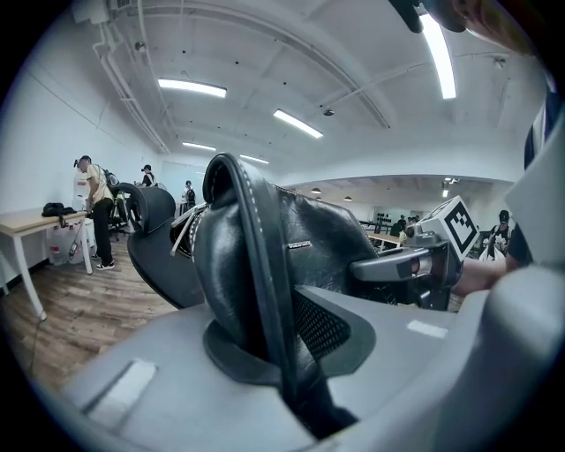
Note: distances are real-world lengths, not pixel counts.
**Distance, the spot at pixel <246, 216> to the spot at pixel <208, 112>? Roughly is fine.**
5.2 meters

**Does the spot at pixel <385, 146> appear closer to the camera than the spot at pixel <184, 285> in this picture?**
Nope

**is the spot at pixel <196, 150> nearer to camera compared to the spot at pixel <208, 112>**
Nope

**the depth at the spot at pixel <331, 146>? Roughly is fine.**
3.7 meters

**Which is the far one, the spot at pixel <246, 216> or the spot at pixel <301, 170>?**
The spot at pixel <301, 170>

